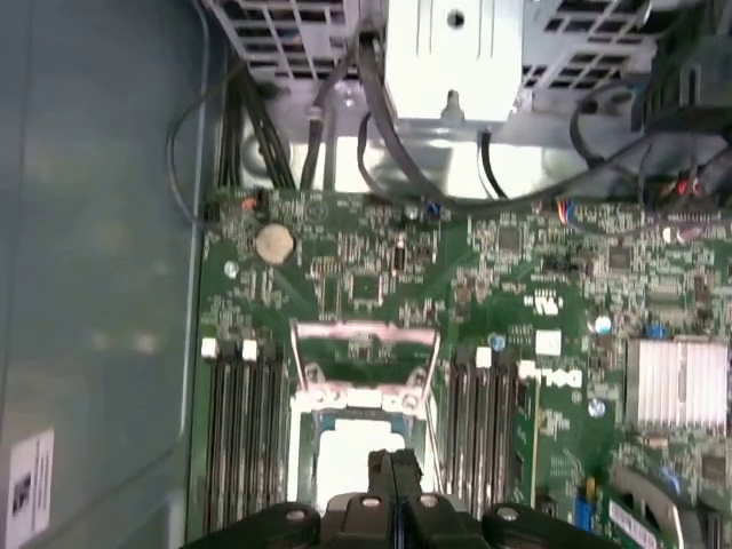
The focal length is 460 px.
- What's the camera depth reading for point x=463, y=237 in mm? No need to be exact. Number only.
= 239
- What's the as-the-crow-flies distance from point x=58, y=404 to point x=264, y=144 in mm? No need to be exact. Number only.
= 164
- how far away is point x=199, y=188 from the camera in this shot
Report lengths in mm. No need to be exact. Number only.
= 238
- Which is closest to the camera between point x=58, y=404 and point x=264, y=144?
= point x=58, y=404
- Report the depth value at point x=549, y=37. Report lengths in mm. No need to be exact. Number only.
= 198
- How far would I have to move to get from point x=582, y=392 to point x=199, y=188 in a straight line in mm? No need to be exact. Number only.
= 227
